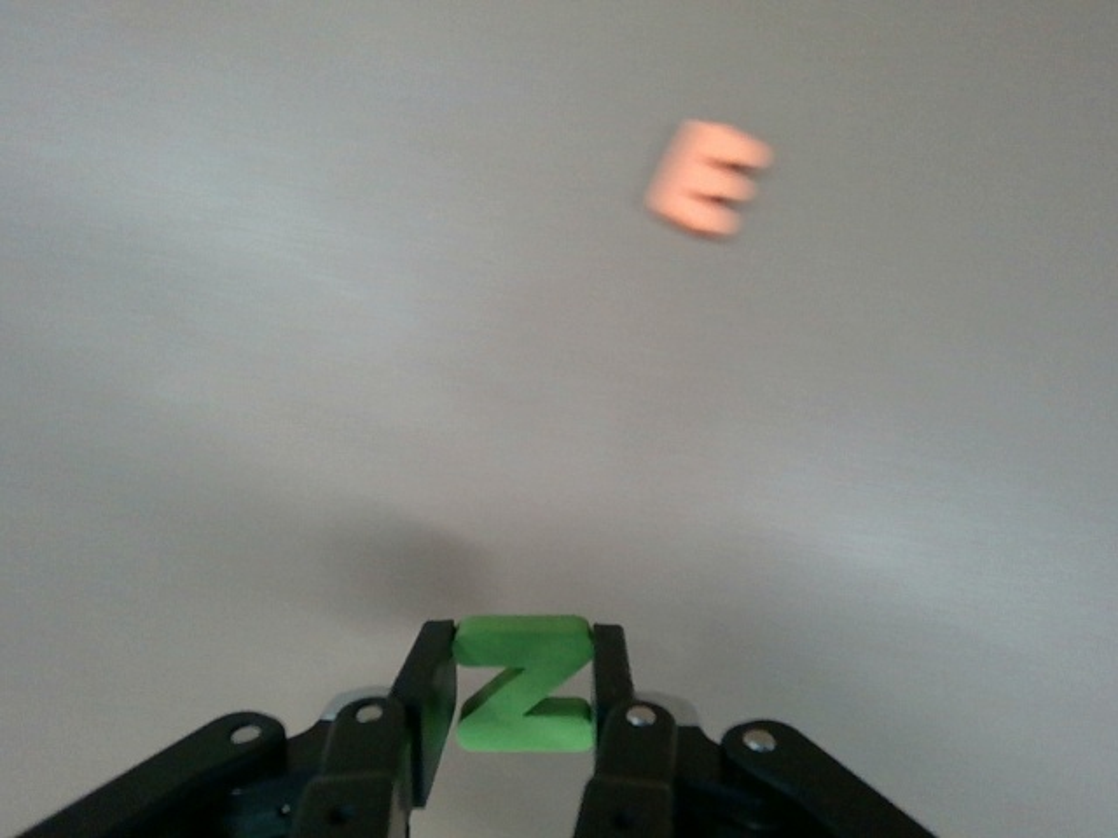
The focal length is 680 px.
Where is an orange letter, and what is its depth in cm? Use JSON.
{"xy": [701, 178], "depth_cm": 21.0}
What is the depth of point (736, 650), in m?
0.21
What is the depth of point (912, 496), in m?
0.22
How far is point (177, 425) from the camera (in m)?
0.20
